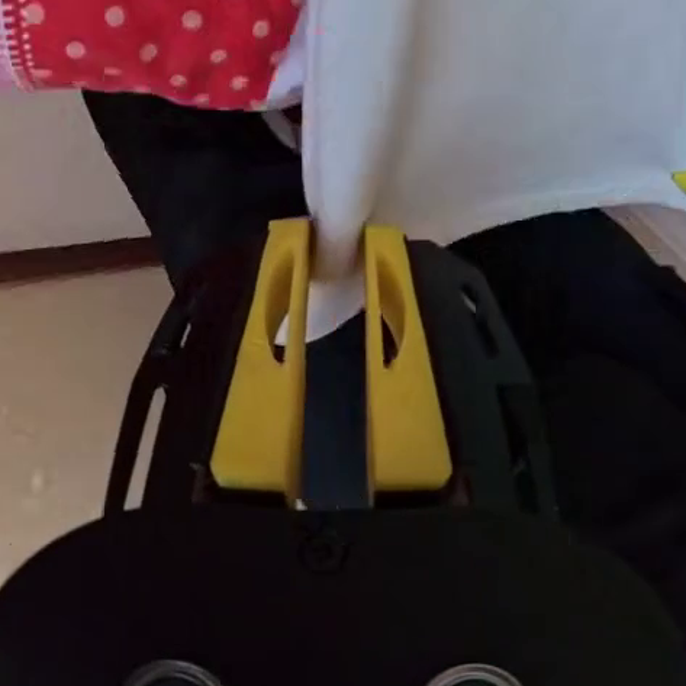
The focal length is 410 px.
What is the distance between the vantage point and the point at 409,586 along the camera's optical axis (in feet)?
0.174

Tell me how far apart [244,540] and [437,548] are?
2.7 cm

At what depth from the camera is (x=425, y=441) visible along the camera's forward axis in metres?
0.075

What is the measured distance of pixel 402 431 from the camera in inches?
3.01

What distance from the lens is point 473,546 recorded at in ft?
0.184

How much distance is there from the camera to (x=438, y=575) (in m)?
0.054

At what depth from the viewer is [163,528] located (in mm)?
57

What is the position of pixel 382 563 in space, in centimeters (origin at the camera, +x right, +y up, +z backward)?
(0.5, -3.1, -5.5)

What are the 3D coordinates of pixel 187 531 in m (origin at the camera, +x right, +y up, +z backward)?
(-0.022, -0.029, -0.057)

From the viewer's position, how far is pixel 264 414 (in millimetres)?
77

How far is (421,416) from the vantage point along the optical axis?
0.257ft

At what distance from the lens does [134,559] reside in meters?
0.053

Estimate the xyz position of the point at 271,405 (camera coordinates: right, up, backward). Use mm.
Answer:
(-13, -12, -79)
